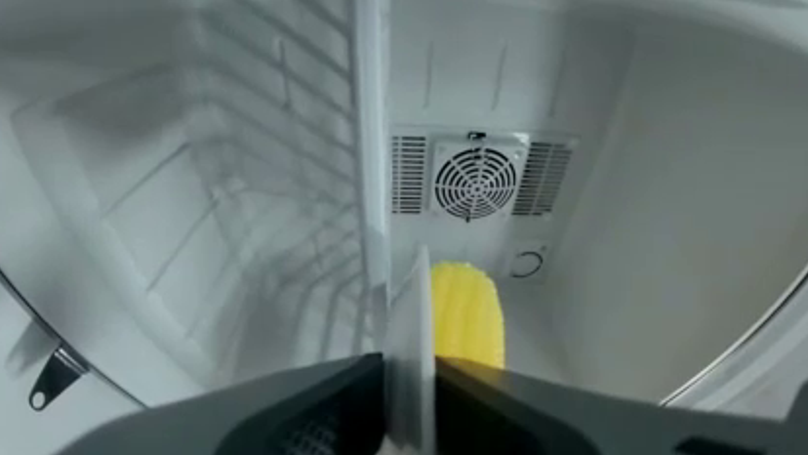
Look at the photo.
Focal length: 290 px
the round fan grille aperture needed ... 7.9 centimeters
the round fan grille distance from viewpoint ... 27.2 centimeters
